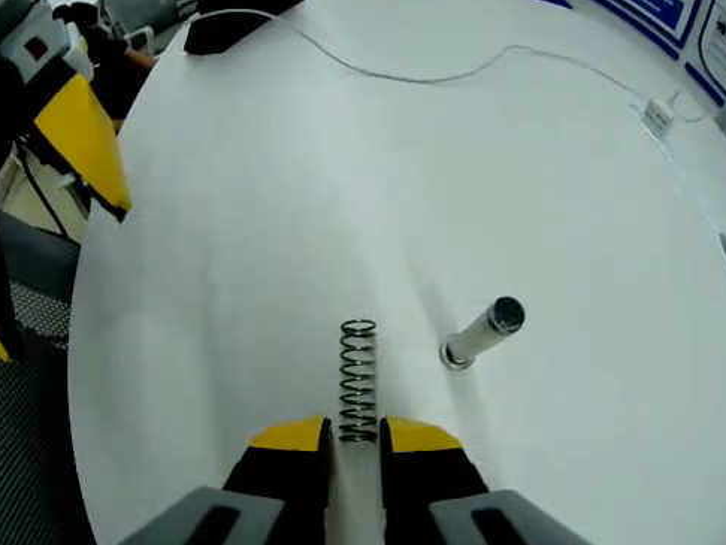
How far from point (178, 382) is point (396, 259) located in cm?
12.7

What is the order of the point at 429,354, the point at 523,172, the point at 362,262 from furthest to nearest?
the point at 523,172, the point at 362,262, the point at 429,354

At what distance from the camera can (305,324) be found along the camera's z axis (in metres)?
0.14

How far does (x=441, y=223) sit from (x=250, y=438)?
14.4 cm

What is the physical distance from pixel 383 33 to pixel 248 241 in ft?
0.96

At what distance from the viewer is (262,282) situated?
15.2cm

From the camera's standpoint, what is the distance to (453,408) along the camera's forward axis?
125mm

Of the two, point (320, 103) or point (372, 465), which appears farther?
point (320, 103)

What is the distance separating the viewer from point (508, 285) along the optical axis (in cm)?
14.9

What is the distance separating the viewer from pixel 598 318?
0.14 meters

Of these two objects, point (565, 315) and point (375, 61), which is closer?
point (565, 315)

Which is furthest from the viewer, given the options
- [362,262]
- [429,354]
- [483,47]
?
[483,47]

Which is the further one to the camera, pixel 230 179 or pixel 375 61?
pixel 375 61

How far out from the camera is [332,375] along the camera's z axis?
0.13 meters

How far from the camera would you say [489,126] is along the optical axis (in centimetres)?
20.4

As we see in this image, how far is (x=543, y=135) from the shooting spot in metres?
0.20

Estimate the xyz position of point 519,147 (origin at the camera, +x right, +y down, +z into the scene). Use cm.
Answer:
(11.3, -9.0, 19.4)

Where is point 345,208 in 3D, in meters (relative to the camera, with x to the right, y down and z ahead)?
(-0.009, -0.035, 0.171)

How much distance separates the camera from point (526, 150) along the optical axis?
0.19m

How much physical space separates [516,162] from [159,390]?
25.5 cm

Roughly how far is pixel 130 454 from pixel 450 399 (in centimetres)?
16.5

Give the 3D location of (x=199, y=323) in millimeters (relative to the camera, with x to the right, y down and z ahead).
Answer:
(-83, 26, 143)

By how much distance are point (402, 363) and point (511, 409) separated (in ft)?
0.18
